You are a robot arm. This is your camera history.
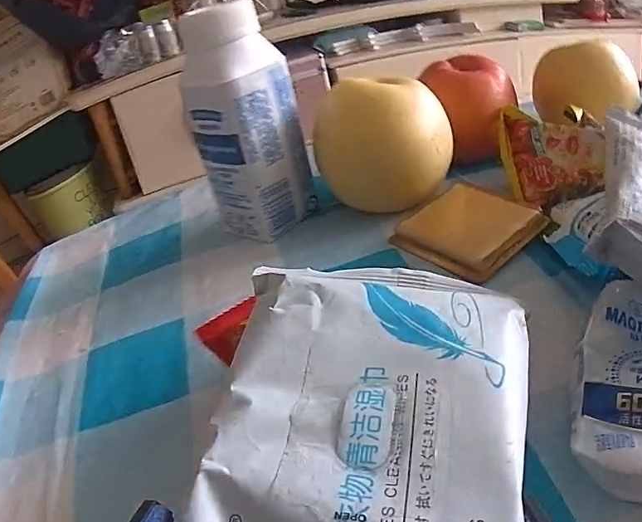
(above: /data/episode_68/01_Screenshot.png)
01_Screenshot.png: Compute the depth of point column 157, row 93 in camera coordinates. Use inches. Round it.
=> 46 in
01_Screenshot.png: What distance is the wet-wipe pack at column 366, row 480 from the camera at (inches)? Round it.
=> 4 in
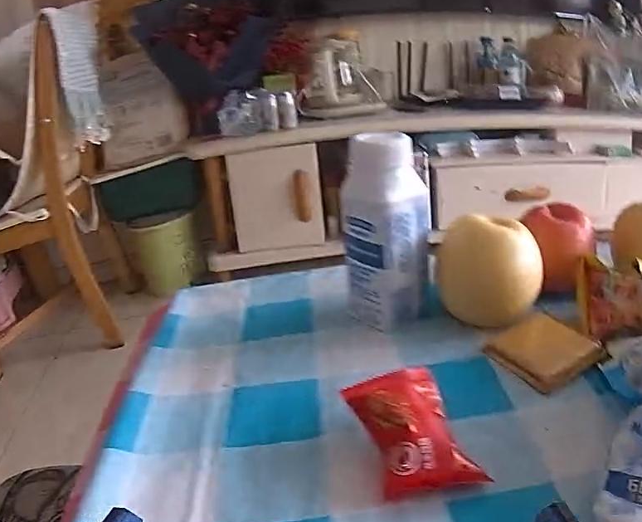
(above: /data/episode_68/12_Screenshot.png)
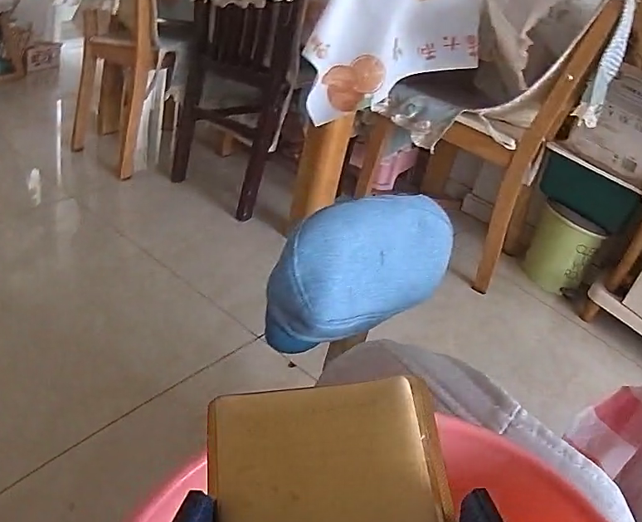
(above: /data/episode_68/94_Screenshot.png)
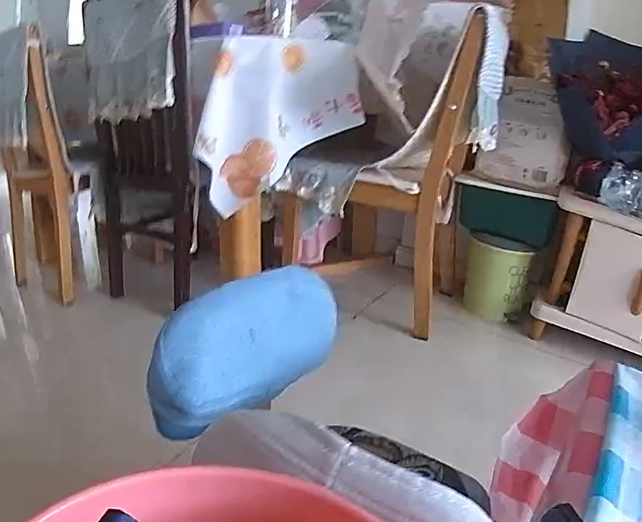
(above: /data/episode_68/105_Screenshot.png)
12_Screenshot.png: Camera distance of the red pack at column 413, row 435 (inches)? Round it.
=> 9 in
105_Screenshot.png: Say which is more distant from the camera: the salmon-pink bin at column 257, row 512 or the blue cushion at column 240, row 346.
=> The blue cushion
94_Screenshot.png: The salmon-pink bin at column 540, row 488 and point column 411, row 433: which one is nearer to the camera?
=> Point column 411, row 433
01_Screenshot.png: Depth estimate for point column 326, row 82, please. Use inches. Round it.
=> 49 in
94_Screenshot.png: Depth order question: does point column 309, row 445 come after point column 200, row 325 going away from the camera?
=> Nope
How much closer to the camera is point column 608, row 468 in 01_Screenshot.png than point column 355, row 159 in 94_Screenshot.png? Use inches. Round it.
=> 54 in
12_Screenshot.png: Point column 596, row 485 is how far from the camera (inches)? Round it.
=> 8 in
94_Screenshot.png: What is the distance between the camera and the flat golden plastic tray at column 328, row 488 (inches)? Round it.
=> 4 in
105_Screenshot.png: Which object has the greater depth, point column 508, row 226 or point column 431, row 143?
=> Point column 508, row 226
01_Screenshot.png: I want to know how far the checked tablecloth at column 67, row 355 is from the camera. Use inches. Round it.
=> 10 in
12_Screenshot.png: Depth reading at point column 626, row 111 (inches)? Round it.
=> 54 in
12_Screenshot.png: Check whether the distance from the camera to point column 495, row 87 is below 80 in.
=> Yep
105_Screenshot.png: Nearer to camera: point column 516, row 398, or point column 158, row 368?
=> Point column 158, row 368
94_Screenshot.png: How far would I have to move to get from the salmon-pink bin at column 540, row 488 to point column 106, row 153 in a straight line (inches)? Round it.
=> 70 in
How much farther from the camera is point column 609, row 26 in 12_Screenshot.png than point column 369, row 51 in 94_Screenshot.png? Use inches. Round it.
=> 12 in
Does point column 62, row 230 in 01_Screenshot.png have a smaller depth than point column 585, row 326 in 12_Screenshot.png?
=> Nope
